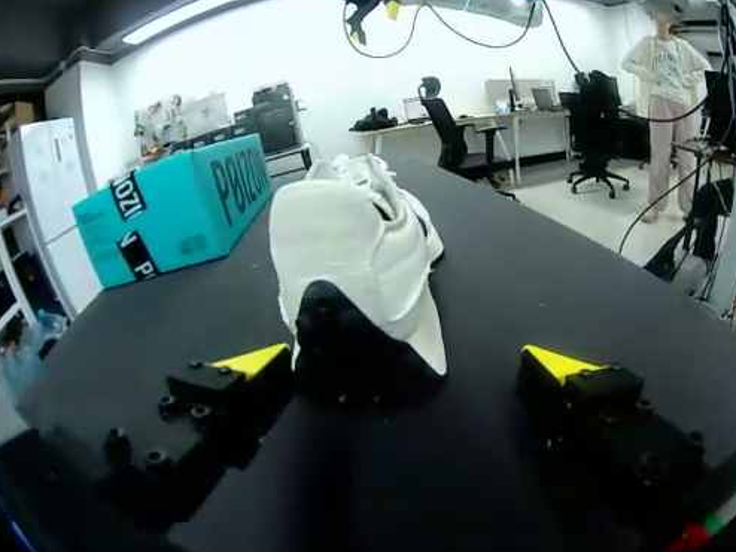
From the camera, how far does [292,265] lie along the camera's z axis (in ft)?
0.421

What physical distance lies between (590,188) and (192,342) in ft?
10.473

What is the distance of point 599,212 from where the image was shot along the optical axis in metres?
1.905

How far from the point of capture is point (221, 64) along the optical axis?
2.391 metres

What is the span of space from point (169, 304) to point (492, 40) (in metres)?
3.720

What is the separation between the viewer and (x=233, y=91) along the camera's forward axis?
2548mm

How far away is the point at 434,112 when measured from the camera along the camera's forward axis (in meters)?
1.953

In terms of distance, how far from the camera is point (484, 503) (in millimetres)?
100

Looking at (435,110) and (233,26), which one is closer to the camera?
(435,110)

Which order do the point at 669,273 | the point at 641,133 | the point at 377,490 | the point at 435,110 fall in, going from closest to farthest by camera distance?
the point at 377,490 → the point at 669,273 → the point at 435,110 → the point at 641,133

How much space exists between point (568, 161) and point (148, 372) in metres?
4.309

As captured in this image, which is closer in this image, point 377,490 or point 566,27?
point 377,490

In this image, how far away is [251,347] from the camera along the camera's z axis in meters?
0.229

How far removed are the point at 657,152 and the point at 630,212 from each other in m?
0.544

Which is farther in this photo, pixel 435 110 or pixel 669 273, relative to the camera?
pixel 435 110

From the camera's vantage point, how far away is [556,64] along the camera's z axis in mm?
2625

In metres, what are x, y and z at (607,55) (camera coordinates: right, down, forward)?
(3.207, -2.943, 2.515)

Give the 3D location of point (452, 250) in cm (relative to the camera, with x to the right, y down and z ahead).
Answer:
(8.3, -2.4, 30.2)

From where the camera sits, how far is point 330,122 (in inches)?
111.22

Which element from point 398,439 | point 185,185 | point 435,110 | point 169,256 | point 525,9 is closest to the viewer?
point 398,439

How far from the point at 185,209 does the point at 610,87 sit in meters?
2.740

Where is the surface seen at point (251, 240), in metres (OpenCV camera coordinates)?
(-0.180, -0.051, 0.458)

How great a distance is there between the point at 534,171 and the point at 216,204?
351.7 cm
